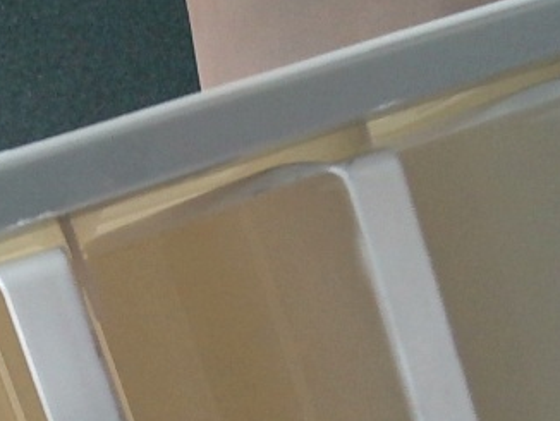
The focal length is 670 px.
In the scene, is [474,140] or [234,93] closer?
[234,93]

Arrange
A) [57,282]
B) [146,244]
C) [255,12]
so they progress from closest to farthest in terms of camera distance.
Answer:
[57,282]
[146,244]
[255,12]

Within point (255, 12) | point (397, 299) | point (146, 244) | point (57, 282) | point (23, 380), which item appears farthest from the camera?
point (255, 12)

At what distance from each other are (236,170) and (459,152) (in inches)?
2.43

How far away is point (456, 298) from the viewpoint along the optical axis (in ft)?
0.599

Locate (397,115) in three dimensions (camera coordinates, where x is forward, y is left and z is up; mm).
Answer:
(145, -24, 19)

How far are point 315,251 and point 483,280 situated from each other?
6.2cm

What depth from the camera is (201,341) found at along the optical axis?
0.173m

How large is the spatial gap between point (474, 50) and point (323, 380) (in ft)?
0.250

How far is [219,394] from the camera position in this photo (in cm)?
17.3

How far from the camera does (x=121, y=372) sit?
0.558 feet

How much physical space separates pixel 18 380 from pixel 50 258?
11.1 centimetres

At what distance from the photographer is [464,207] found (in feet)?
0.580

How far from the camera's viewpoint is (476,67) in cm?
13.7

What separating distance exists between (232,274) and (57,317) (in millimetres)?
62

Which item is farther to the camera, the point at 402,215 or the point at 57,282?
the point at 402,215

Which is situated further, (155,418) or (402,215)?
(155,418)

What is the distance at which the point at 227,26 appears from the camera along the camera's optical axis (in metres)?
0.490

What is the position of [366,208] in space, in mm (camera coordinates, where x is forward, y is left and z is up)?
(132, -16, 0)

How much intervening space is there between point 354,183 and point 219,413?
0.259ft

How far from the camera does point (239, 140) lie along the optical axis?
12.2cm

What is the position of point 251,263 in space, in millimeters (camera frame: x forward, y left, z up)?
(163, 7, -13)

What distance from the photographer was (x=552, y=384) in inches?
7.50
